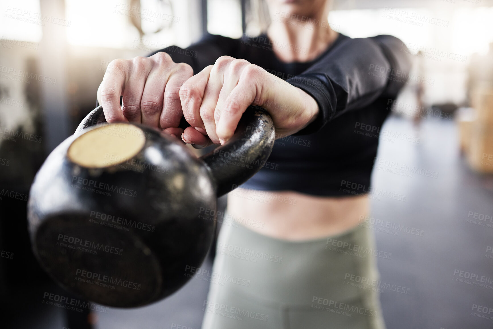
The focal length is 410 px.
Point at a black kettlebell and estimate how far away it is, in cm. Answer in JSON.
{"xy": [134, 206], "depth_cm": 32.1}
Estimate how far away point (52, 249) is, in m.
0.34
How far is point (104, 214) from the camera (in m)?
0.32
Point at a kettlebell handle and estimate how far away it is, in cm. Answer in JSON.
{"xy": [232, 151], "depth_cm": 38.9}
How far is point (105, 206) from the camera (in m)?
0.32
